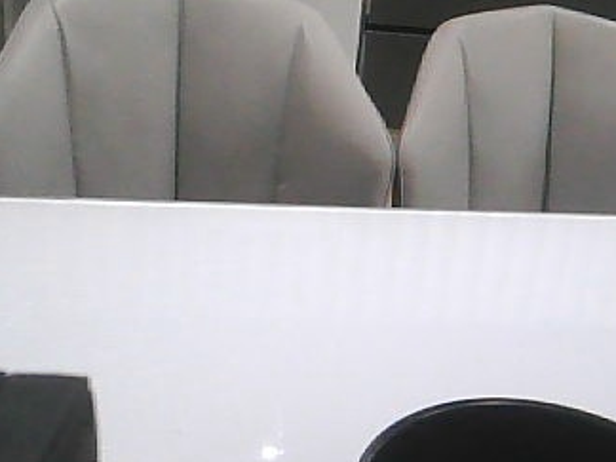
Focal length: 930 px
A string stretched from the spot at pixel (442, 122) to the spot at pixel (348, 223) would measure 31.7 cm.
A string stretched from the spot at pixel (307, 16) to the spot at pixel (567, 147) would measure 39.4 cm.
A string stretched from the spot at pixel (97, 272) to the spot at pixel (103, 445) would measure 23.4 cm.
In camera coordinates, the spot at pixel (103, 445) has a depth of 54.9 cm.
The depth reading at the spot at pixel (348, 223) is 89.5 cm.
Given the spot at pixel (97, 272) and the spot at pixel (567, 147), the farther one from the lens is the spot at pixel (567, 147).
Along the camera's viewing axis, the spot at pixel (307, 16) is 117.5 cm out.
